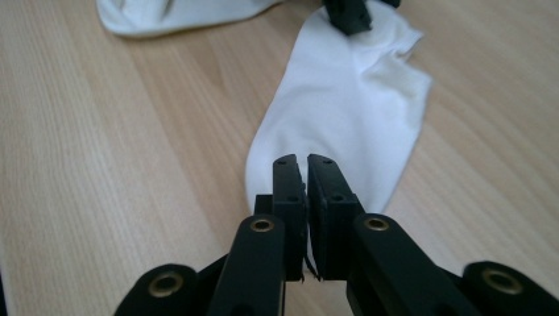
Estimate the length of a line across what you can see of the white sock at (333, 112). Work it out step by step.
Real span ≈ 7.9 cm
Opposite edges: (278, 89), (411, 146)
Apparent span = sqrt((411 - 278)^2 + (146 - 89)^2) = 145 px
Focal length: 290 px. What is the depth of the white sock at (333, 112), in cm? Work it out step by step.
Depth = focal length * real span / apparent span = 290 * 7.9 / 145 = 15.8 cm
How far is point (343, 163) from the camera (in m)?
0.12
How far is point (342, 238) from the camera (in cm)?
7.4
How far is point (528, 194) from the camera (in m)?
0.15
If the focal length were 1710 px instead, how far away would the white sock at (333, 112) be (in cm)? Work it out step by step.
Depth = focal length * real span / apparent span = 1710 * 7.9 / 145 = 93.2 cm
